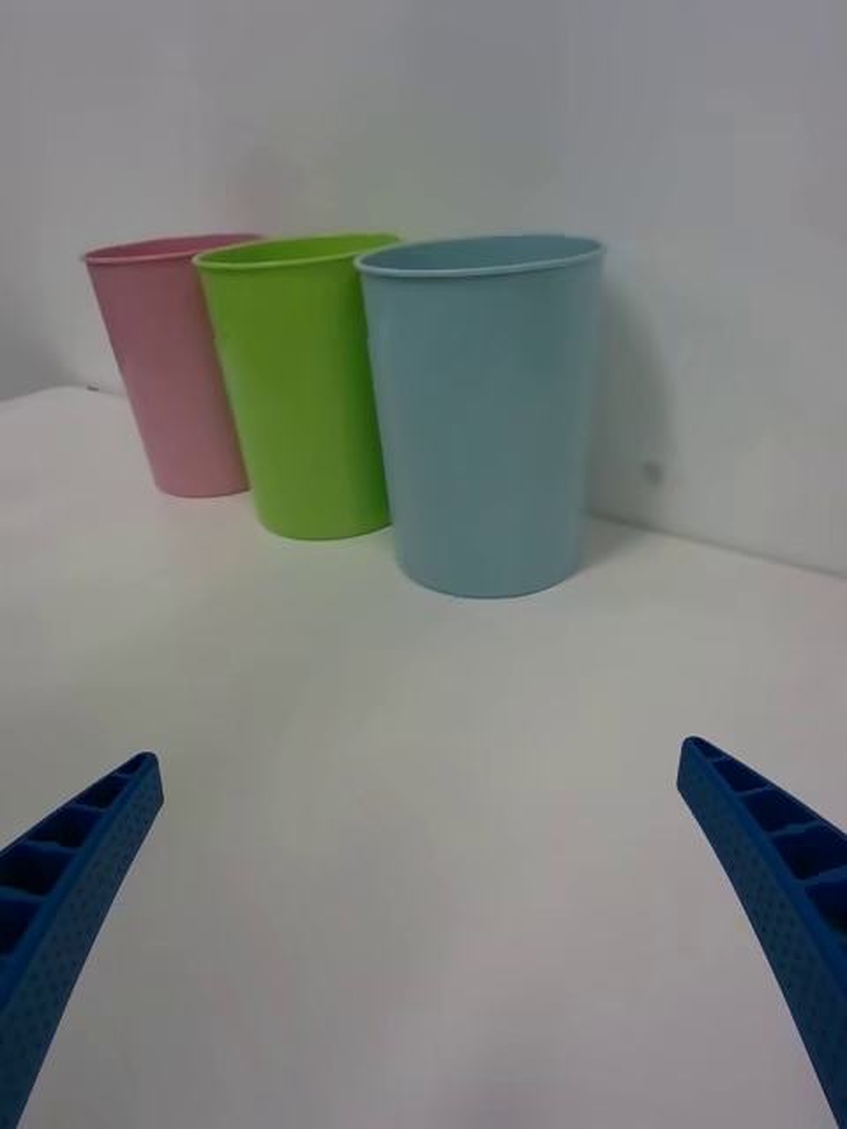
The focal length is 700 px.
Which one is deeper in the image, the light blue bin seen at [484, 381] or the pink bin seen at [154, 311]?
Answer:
pink bin
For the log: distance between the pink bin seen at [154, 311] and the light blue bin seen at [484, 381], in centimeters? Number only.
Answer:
32.9
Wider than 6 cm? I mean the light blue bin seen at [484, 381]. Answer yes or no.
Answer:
yes
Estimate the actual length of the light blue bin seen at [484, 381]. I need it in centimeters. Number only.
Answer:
26.2
